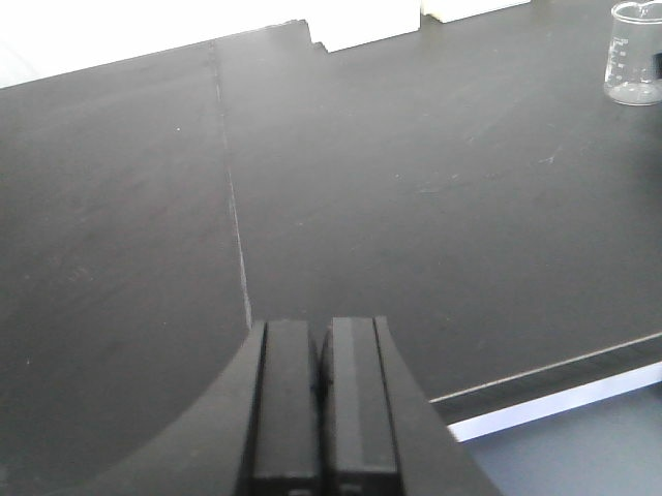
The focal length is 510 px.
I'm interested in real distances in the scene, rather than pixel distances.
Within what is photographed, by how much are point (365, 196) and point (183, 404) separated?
0.20 metres

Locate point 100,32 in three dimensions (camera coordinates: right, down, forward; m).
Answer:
(-0.346, -0.306, 0.817)

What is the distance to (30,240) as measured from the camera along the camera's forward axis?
43.7cm

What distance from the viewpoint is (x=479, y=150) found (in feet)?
1.39

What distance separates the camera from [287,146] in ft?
1.62

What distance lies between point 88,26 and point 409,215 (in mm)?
683

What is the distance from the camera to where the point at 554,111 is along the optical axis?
1.489 feet

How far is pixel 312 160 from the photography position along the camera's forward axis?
46.1 centimetres

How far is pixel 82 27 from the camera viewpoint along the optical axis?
31.71 inches

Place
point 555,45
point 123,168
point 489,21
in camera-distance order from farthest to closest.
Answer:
point 489,21 → point 555,45 → point 123,168

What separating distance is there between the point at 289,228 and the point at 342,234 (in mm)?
43

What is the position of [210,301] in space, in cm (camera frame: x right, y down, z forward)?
(-7.1, 5.0, 33.6)

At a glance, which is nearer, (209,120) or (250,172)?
(250,172)

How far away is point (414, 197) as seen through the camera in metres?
0.39

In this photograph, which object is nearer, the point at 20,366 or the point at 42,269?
the point at 20,366

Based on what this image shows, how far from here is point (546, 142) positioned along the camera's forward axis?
16.41 inches

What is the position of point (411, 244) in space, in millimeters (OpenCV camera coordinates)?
(63, 13, 345)

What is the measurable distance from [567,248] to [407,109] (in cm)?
24.2

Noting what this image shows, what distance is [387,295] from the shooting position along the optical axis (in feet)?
1.02

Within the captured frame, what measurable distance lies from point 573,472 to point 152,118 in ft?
2.91

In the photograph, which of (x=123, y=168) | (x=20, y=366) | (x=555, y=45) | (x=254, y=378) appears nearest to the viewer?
(x=254, y=378)

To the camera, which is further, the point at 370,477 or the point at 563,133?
the point at 563,133

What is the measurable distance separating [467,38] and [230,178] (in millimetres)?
367
